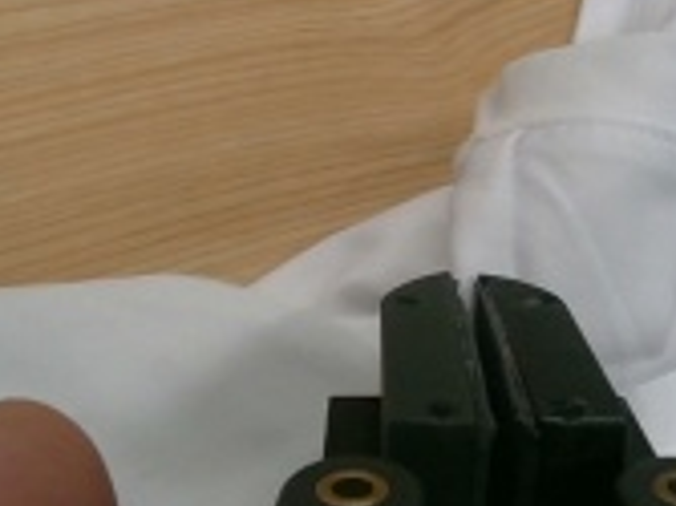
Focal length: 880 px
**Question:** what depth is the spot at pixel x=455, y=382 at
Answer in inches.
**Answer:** 3.2 in

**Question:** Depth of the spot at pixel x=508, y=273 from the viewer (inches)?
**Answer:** 4.6 in

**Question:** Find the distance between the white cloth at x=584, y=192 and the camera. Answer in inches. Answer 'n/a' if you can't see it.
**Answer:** 4.9 in

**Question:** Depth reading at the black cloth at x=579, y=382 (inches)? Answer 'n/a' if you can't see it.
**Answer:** n/a

